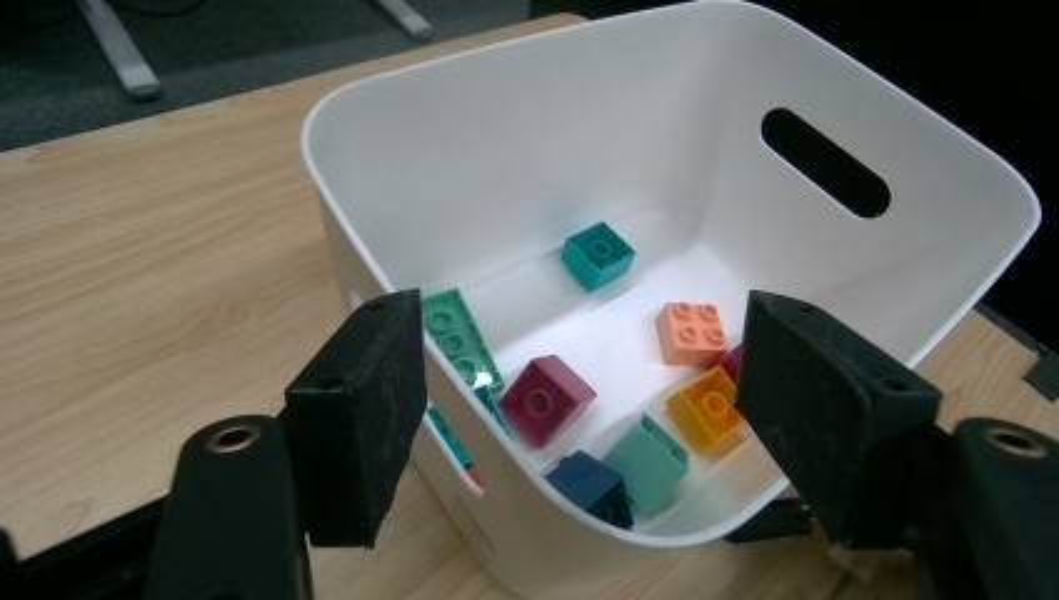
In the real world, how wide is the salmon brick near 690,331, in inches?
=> Close to 1.5 in.
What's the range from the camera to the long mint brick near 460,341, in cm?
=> The depth is 27.5 cm.
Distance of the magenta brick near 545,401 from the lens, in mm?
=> About 265 mm from the camera.
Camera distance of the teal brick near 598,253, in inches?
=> Estimated at 12.8 in.
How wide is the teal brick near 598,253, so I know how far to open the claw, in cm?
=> The teal brick near 598,253: about 3.8 cm.
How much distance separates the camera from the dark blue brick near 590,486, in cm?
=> I'd estimate 23.8 cm.
